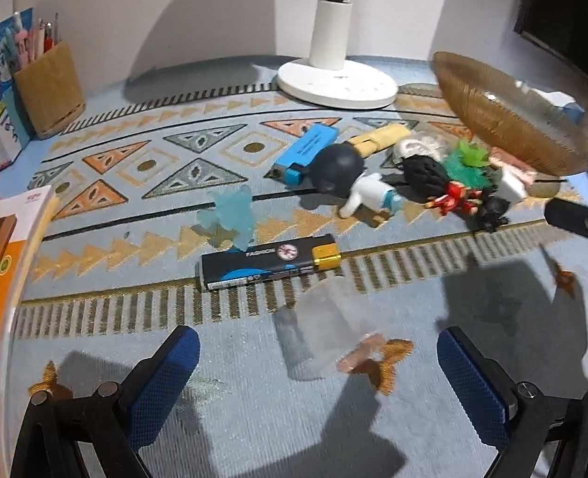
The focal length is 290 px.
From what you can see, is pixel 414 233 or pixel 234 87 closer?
pixel 414 233

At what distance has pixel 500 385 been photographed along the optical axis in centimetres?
6.0

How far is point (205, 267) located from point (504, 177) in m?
0.245

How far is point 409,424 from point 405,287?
83mm

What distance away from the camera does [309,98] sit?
0.973ft

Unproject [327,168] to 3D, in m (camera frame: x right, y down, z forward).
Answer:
(0.022, -0.047, 0.188)

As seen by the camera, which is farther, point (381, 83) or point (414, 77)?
point (414, 77)

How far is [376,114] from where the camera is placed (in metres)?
0.301

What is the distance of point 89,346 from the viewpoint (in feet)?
0.431

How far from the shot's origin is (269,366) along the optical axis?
136 millimetres

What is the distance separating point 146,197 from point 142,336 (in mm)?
114

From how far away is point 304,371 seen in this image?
13.5 centimetres

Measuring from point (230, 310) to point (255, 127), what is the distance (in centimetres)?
18.9

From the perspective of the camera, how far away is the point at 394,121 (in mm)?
293

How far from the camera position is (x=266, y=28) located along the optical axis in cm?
34.6

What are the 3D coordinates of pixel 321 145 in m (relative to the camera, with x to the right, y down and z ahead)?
(0.023, -0.079, 0.233)

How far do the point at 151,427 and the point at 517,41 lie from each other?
29.38 inches

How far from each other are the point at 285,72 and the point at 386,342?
1.088 feet

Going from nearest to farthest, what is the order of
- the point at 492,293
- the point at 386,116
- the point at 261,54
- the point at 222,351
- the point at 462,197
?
the point at 222,351 < the point at 492,293 < the point at 462,197 < the point at 386,116 < the point at 261,54

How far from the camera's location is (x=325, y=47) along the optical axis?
31.7cm

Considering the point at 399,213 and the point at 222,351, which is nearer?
the point at 222,351

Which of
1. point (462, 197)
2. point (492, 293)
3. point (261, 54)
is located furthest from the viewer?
point (261, 54)

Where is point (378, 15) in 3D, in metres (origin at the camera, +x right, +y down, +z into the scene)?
(0.125, -0.358, 0.340)
